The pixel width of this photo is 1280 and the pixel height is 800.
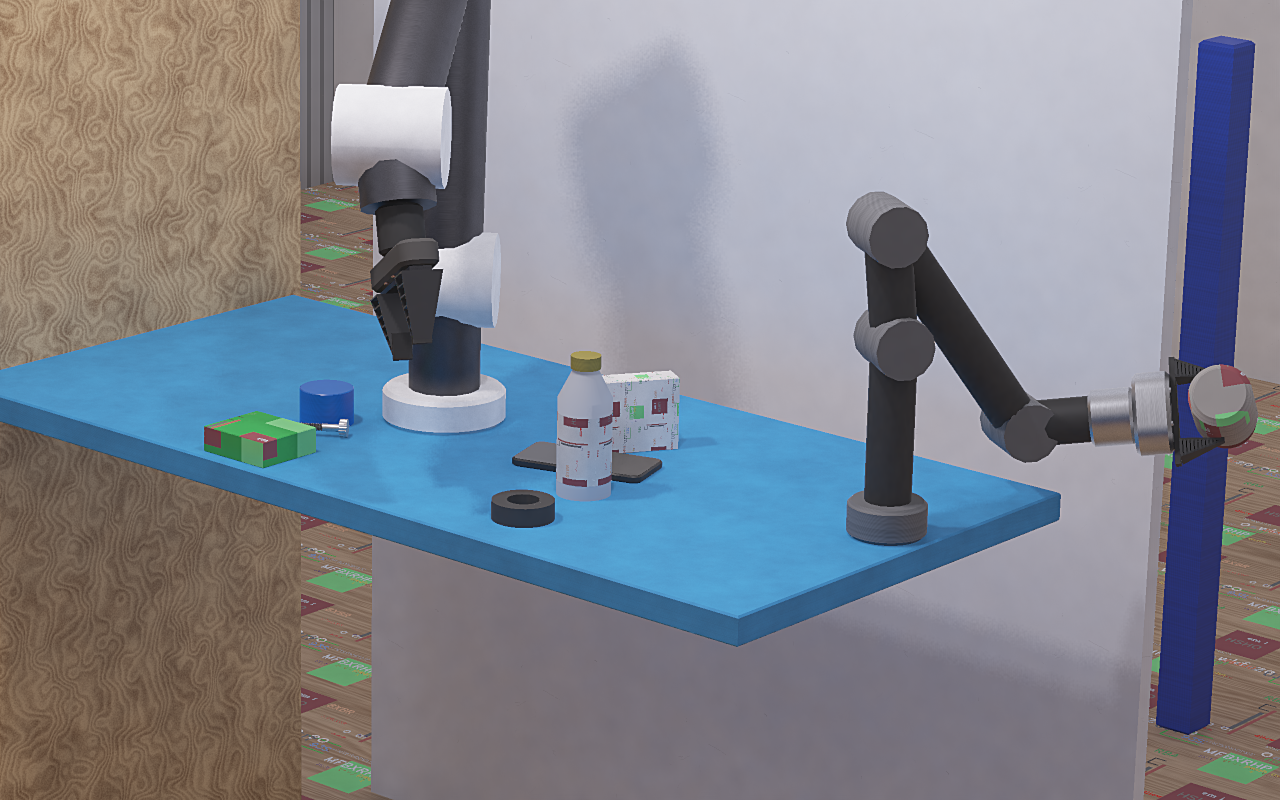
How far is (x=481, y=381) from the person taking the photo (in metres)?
4.173

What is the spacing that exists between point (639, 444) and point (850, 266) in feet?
1.196

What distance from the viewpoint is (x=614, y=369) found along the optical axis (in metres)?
4.531

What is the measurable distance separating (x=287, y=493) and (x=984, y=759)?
850mm

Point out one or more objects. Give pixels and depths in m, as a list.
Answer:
- cylinder (326,402): 4.104 m
- bottle (584,432): 3.885 m

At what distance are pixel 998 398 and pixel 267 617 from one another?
1.169m

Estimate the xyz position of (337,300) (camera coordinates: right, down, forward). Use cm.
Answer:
(-54.2, -17.8, 716.7)

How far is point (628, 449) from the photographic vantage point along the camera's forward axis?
13.317 ft

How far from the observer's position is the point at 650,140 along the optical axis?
4.426 m

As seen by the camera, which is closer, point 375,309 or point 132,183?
point 375,309

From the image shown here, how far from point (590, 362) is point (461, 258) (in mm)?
263

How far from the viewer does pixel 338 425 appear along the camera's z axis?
4.086 m

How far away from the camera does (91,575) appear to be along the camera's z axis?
4467 millimetres

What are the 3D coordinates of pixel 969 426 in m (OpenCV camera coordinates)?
(0.347, 0.028, 4.217)

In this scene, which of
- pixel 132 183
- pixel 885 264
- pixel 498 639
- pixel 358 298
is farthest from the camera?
pixel 358 298

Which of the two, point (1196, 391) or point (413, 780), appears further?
point (413, 780)

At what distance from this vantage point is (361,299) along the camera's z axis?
7.177 meters

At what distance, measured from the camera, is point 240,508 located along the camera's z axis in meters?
4.630
